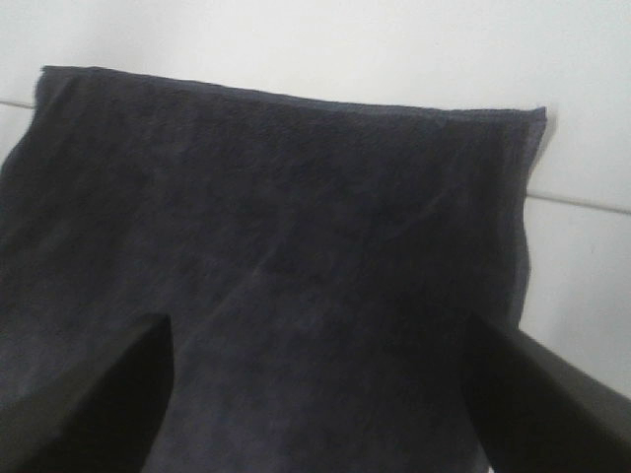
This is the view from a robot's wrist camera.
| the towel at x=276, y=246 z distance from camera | 24.4 centimeters |
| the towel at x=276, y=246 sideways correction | Left: 1.7 centimeters |
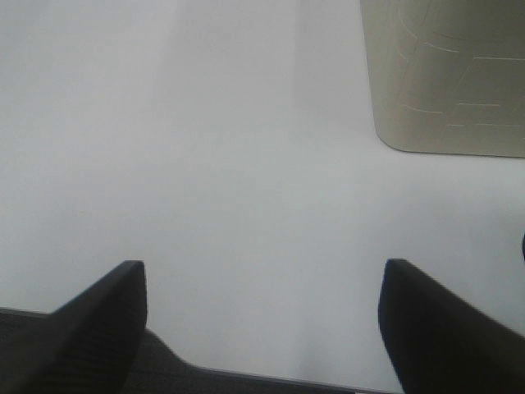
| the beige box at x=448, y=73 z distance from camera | 33.4 centimeters |
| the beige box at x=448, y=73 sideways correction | Right: 15.5 centimeters |
